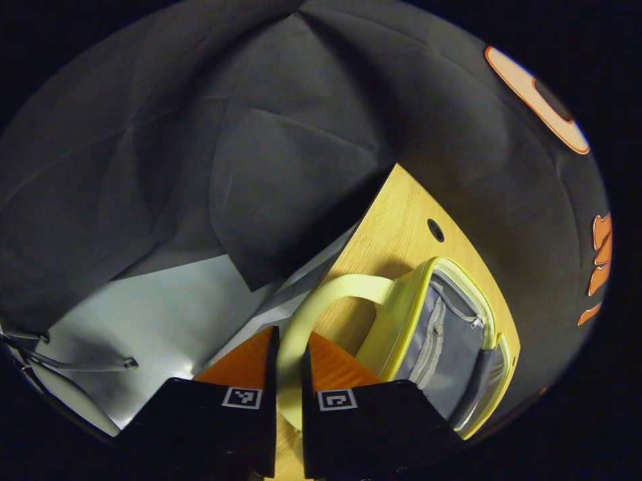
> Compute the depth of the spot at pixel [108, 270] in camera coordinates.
~394 mm
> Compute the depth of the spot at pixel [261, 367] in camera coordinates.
~86 mm
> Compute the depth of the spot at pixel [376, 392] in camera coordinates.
~64 mm
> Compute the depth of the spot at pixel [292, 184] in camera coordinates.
~530 mm
